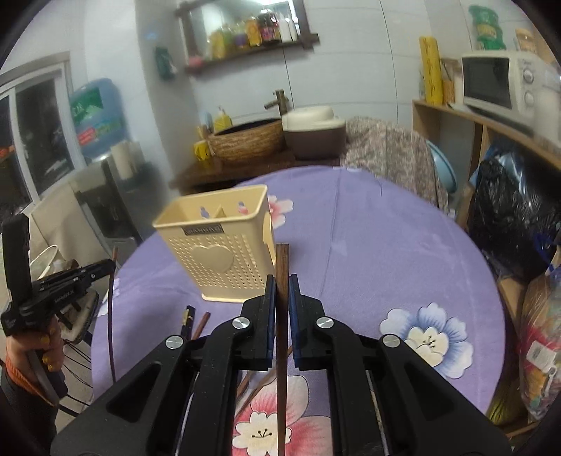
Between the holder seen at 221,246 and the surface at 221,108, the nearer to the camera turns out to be the holder seen at 221,246.
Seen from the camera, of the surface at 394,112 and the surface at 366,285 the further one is the surface at 394,112.
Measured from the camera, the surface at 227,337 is 0.065 metres away.
